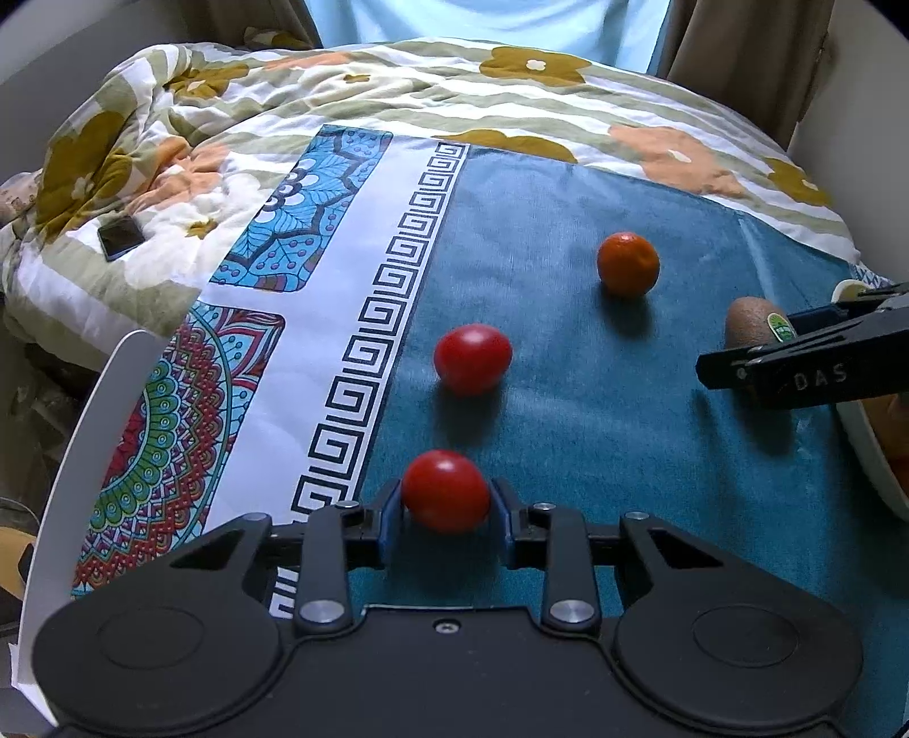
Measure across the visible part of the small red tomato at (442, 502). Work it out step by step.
True size ≈ 2.7 cm
Endpoints: (431, 529), (462, 456)
Size in pixels = √((462 - 431)² + (529 - 456)²) = 79 px
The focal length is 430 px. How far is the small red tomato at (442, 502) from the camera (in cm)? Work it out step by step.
Depth = focal length × true size / size in pixels = 430 × 2.7 / 79 = 14.7 cm
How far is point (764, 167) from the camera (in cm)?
67.5
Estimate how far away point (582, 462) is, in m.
0.18
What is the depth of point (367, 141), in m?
0.29
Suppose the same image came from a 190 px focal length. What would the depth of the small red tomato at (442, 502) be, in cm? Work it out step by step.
Depth = focal length × true size / size in pixels = 190 × 2.7 / 79 = 6.5 cm
